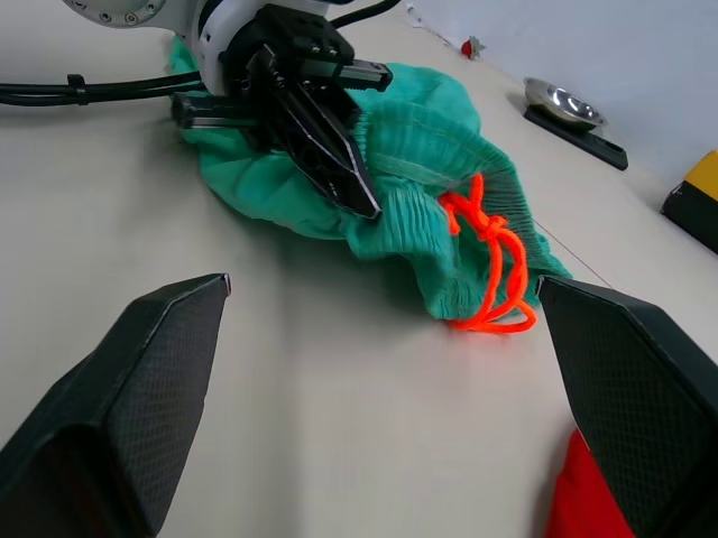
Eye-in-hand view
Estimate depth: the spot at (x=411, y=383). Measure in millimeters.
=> Looks like 192 millimeters.
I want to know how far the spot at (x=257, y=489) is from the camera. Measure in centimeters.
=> 14.1 centimeters, roughly.
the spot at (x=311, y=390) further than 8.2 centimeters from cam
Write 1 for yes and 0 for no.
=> 1
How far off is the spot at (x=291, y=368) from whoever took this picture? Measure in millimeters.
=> 179 millimeters or so.
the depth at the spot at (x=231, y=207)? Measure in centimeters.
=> 24.1 centimeters.
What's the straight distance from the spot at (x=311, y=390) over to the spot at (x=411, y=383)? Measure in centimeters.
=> Looks like 4.5 centimeters.
